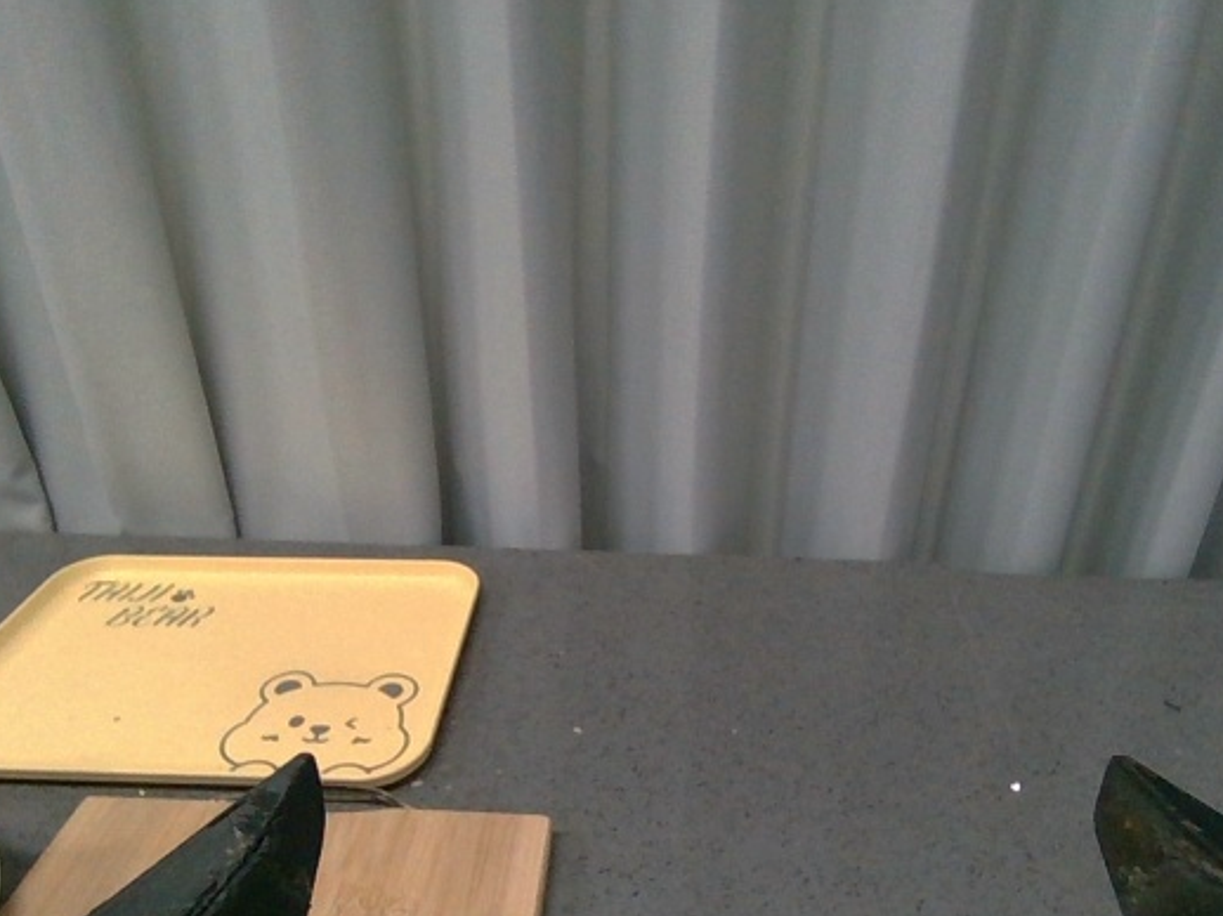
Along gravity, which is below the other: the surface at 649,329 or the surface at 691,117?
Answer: surface at 649,329
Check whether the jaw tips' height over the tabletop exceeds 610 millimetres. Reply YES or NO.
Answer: NO
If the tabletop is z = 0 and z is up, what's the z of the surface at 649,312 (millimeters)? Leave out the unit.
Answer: 179
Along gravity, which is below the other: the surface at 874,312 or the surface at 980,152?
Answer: surface at 874,312
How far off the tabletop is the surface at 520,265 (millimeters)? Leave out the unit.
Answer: 215
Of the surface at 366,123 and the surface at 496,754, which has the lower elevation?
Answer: surface at 496,754
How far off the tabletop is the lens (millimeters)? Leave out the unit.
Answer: 349
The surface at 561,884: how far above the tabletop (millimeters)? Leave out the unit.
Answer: 0
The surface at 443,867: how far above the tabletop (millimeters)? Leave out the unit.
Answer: 18
